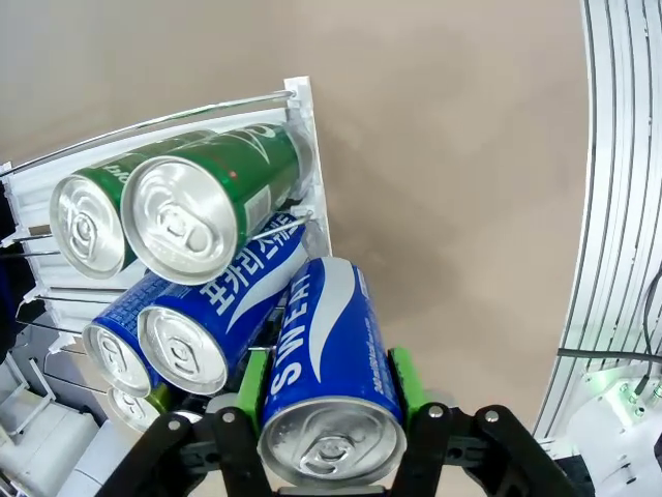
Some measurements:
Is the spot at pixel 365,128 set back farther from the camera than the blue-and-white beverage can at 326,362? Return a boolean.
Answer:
True
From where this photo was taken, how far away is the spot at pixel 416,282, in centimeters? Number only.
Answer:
29.0
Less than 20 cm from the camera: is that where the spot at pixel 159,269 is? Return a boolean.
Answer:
True
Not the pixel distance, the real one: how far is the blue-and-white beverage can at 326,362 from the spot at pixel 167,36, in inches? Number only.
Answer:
10.3
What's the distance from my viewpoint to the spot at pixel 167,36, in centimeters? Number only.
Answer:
23.1
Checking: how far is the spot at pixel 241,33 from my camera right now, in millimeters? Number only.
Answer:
226
